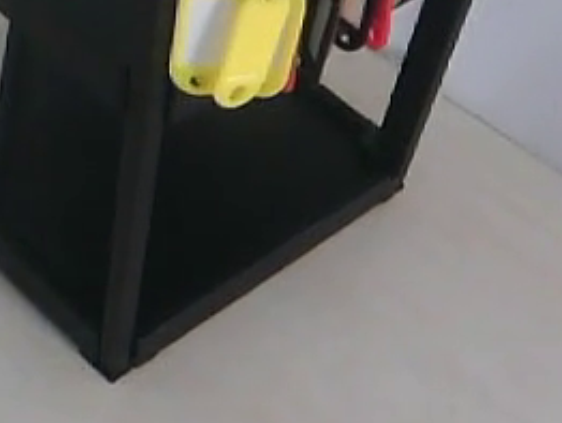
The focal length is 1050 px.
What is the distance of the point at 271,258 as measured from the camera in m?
0.561

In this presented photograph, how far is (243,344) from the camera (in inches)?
21.10

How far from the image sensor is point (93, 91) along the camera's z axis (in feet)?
1.317

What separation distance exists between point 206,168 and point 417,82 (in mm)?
126

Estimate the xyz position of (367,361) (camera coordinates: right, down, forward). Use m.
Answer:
(0.045, 0.078, 0.542)

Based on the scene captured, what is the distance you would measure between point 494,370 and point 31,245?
0.246 m

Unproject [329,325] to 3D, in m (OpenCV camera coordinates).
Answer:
(0.025, 0.060, 0.555)

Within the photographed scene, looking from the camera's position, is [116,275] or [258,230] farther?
[258,230]

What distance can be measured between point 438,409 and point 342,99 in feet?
0.688

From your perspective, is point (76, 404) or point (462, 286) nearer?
point (76, 404)

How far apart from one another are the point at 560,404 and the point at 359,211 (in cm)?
15.9

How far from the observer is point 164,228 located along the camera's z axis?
55.7cm

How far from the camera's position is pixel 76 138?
58.9 cm

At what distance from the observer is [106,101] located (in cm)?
39.8

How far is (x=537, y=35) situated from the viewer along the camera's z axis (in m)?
0.637

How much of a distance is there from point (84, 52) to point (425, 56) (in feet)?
0.742

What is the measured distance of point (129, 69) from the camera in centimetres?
38.4

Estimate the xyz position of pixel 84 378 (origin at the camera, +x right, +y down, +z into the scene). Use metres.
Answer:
(-0.093, 0.079, 0.504)

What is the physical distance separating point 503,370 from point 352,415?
0.093m

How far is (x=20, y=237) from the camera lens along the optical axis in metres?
0.534
